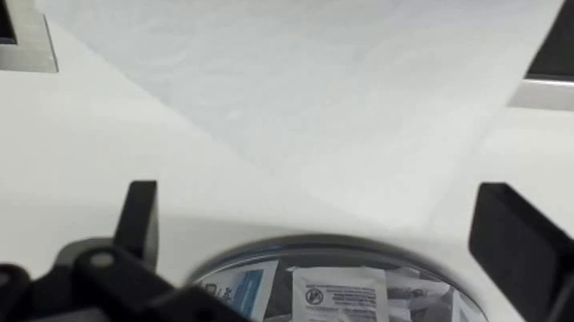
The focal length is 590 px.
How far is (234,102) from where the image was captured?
273 millimetres

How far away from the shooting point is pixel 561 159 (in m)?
0.299

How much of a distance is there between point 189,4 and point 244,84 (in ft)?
0.151

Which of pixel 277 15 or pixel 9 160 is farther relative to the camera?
pixel 9 160

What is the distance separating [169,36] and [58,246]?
0.658 feet

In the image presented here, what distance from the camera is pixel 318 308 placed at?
334mm

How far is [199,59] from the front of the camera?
0.258 m

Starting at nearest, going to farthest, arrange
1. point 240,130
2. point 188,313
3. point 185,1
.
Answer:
point 188,313, point 185,1, point 240,130

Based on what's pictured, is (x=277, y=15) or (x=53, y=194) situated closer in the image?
(x=277, y=15)

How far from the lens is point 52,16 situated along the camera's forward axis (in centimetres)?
24.6

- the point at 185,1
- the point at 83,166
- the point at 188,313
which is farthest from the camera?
the point at 83,166

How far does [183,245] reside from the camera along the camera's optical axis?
14.52 inches

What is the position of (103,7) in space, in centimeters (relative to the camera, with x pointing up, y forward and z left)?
(6.6, 24.2, 7.9)

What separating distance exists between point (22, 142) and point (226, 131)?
11.8cm

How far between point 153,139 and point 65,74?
0.057m

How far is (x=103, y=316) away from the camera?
10.5 cm

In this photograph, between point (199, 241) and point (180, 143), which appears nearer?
point (180, 143)

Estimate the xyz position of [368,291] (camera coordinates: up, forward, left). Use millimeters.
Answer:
(-73, 343, -44)

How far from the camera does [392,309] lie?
1.120 ft

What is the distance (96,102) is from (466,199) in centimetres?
19.8

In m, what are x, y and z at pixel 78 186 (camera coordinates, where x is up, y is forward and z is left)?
(-0.015, 0.332, 0.122)

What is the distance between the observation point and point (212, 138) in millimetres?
297

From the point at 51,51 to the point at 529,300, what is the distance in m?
0.214
